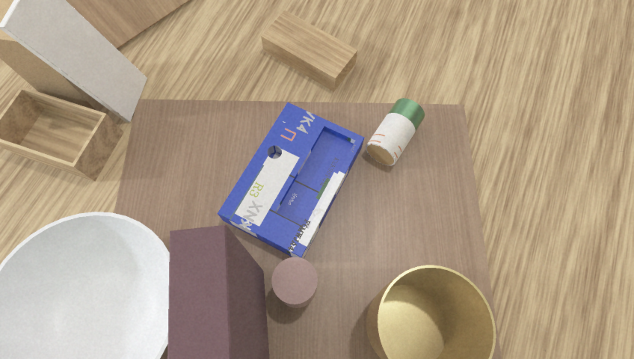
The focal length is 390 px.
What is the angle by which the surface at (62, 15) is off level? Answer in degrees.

73

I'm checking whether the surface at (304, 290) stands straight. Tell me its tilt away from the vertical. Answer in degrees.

90

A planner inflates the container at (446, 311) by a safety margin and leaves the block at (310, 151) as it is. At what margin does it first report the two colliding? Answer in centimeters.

6.9

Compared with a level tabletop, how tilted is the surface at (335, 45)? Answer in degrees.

0

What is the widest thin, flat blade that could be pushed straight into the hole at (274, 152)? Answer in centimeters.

1.4

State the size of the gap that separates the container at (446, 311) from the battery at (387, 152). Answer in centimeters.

10.9

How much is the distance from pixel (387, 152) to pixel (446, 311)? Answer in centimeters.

14.8

